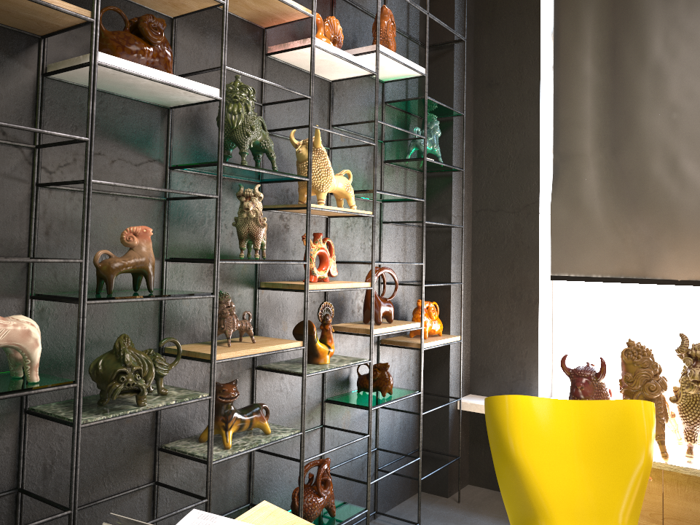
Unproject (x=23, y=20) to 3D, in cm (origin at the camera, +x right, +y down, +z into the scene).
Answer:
(-92, -68, 177)

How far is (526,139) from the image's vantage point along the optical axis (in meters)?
3.94

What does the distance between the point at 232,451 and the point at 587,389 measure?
1709 mm

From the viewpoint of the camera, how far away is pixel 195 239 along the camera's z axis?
8.05ft

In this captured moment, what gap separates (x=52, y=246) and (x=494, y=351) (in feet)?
9.27

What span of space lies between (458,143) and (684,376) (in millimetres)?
1814

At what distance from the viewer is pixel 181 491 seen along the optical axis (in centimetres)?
225

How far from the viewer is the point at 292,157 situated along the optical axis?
292cm

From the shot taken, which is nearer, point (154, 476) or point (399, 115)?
point (154, 476)

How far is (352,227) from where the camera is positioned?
11.0 feet

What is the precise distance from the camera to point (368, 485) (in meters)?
3.01

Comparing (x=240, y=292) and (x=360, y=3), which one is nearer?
(x=240, y=292)

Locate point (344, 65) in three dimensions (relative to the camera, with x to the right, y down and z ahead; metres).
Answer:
(-0.02, -0.90, 2.89)

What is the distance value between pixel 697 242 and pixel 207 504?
2760 mm

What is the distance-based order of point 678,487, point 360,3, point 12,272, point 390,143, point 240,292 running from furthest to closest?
1. point 390,143
2. point 360,3
3. point 678,487
4. point 240,292
5. point 12,272

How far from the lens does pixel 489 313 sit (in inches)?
161

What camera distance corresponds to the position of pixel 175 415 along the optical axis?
2407 mm

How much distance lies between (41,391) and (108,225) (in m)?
0.64

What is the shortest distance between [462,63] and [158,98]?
93.3 inches

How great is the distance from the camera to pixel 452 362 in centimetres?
394

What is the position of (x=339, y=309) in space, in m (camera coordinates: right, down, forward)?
(-0.05, 0.24, 3.25)

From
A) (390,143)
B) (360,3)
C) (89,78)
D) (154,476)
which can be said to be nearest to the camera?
(89,78)

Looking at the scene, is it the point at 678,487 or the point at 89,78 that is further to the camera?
the point at 678,487
